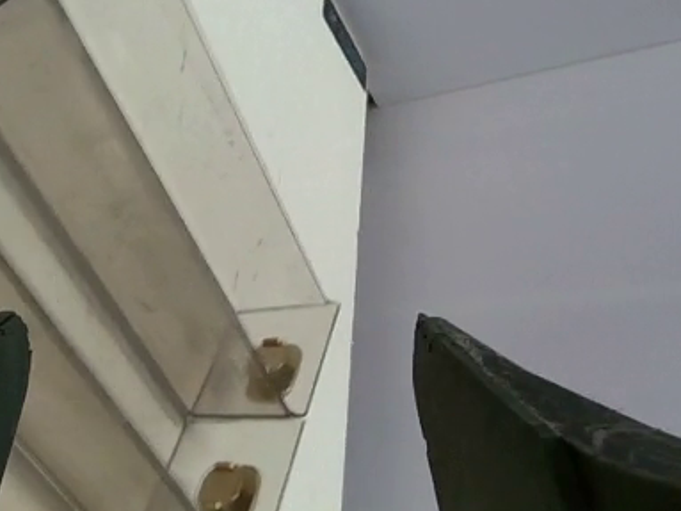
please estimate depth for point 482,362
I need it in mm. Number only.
116
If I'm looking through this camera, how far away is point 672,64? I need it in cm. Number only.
66.1
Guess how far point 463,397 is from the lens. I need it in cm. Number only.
11.7
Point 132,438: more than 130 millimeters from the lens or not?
yes
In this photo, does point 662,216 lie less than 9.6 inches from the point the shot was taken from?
no
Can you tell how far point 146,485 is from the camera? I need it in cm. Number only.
31.8
